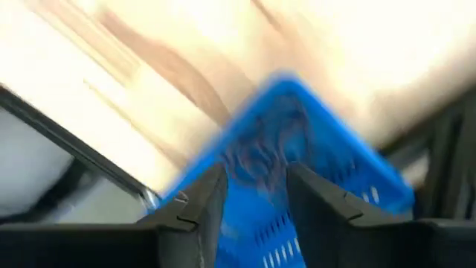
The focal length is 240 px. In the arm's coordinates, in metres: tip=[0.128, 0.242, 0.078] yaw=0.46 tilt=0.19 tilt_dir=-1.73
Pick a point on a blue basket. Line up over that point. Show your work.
Blue basket: pixel (286, 130)
Where the gripper would land: (263, 101)
Error right in the picture ~ 0.018 m
Error up in the picture ~ -0.019 m
Picture right, in the arm's axes = (cos(yaw), sin(yaw)) = (cos(0.46), sin(0.46)) = (0.896, 0.444)
Picture up, in the arm's axes = (-sin(yaw), cos(yaw)) = (-0.444, 0.896)
Move = error right * picture right + error up * picture up = 0.018 * (0.896, 0.444) + (-0.019) * (-0.444, 0.896) = (0.025, -0.009) m
New position = tip + move = (0.128, 0.242) + (0.025, -0.009) = (0.153, 0.233) m
Distance to move = sqrt(0.025**2 + (-0.009)**2) = 0.027 m
Lined up already (within 0.02 m)? 0.027 >= 0.02, so no
